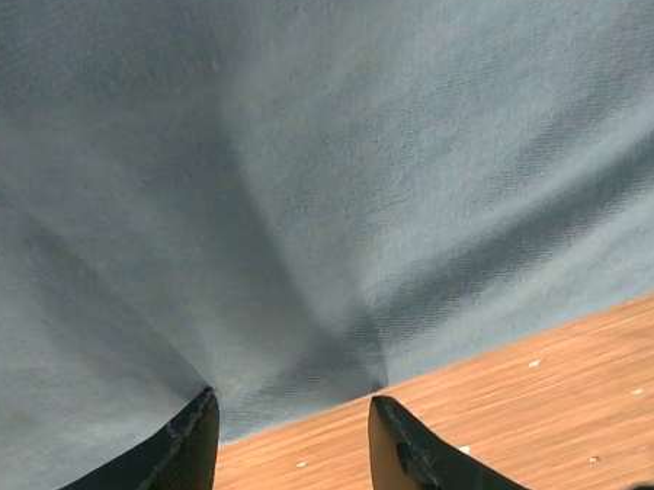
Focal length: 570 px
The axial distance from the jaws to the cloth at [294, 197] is 0.9cm.
